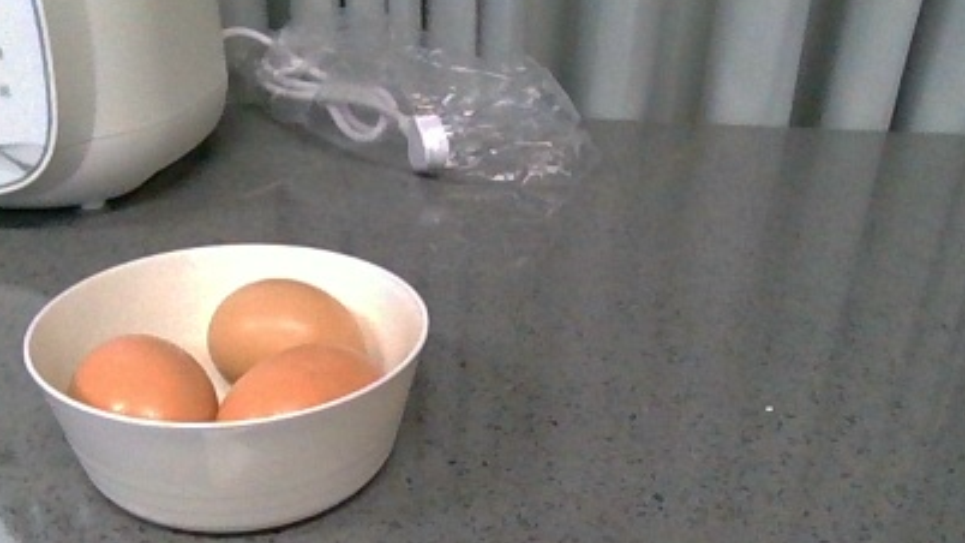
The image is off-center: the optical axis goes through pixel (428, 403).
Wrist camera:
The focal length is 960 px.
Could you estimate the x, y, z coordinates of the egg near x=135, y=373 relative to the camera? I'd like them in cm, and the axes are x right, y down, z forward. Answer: (-8.2, -0.8, 26.8)
